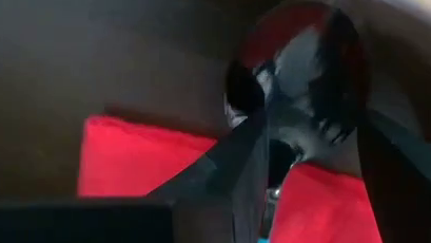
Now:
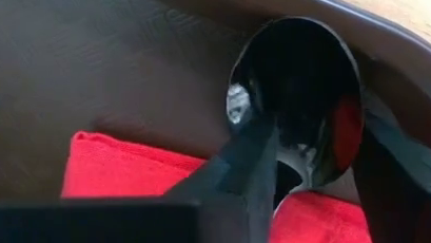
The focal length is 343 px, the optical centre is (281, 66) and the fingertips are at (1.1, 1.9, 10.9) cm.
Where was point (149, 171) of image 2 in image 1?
[160, 154]
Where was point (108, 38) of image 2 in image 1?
[113, 25]
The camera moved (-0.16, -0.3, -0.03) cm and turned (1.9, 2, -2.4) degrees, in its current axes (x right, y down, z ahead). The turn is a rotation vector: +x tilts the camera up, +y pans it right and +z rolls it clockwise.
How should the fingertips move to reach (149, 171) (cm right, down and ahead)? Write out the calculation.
Same point in image 1: (160, 154)
Lens distortion: small
With the camera's turn undone = (160, 154) rotated by (-1.9, -2, 2.4) degrees = (141, 162)
Parallax in y = 162 − 171 = -9 px, too small to triangulate
Estimated depth ≈ 11.6 cm
Right of the camera = (x − centre x) × depth ÷ focal length = (149 − 281) × 11.6 ÷ 343 = -4.5 cm
Down from the camera = (y − centre y) × depth ÷ focal length = (171 − 66) × 11.6 ÷ 343 = 3.6 cm
From the fingertips = (right, down, depth) − fingertips = (-4.5, 3.6, 11.6) − (1.1, 1.9, 10.9) = (-5.6, 1.7, 0.7) cm
Between the fingers? no
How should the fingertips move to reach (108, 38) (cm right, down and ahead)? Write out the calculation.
Same point in image 1: (113, 25)
Lens distortion: small
With the camera's turn undone = (113, 25) rotated by (-1.9, -2, 2.4) degrees = (100, 29)
Parallax in y = 29 − 38 = -9 px, too small to triangulate
Estimated depth ≈ 10.9 cm
Right of the camera = (x − centre x) × depth ÷ focal length = (108 − 281) × 10.9 ÷ 343 = -5.5 cm
Down from the camera = (y − centre y) × depth ÷ focal length = (38 − 66) × 10.9 ÷ 343 = -0.9 cm
From the fingertips = (right, down, depth) − fingertips = (-5.5, -0.9, 10.9) − (1.1, 1.9, 10.9) = (-6.6, -2.8, 0.0) cm
Between the fingers? no
